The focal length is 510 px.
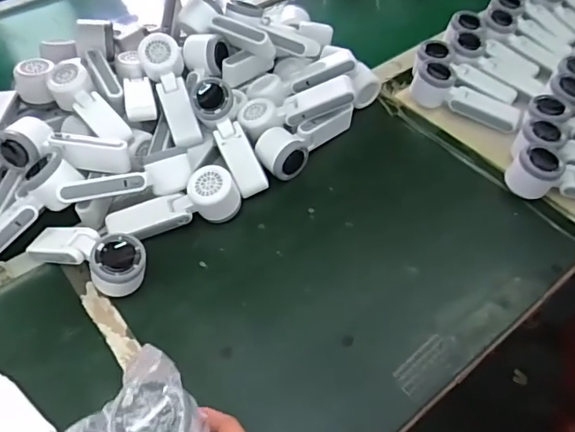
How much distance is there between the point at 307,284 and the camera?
59.2 centimetres

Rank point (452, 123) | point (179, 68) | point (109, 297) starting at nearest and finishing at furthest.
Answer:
point (109, 297), point (179, 68), point (452, 123)

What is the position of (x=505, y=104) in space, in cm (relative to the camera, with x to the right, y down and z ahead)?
(33.7, -17.2, 78.5)

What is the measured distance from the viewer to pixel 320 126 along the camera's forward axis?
712 mm

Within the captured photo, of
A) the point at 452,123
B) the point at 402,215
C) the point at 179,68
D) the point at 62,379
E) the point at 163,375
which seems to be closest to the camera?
the point at 163,375

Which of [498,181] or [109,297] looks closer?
[109,297]

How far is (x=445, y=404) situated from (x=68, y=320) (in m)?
1.077

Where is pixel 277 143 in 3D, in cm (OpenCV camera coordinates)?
(-1.4, -9.6, 68.0)

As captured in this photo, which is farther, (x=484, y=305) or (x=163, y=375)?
(x=484, y=305)

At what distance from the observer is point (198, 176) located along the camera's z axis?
631mm

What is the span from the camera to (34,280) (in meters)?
0.603

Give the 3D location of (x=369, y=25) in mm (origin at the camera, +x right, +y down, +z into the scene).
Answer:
(181, -420, 1122)

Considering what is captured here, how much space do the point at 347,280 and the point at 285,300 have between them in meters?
0.076

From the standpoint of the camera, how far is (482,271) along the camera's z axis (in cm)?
59.4

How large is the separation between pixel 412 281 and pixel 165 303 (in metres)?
0.287

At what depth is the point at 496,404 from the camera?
120.2 cm

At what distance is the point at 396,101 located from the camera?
0.806 metres

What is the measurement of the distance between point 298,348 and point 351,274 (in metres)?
0.111

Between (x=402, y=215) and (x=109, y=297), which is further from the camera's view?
(x=402, y=215)

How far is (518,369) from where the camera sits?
49.31 inches

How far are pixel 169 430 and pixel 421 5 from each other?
3.354ft

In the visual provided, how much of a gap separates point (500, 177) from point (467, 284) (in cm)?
18.2

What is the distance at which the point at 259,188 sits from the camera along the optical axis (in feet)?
2.211
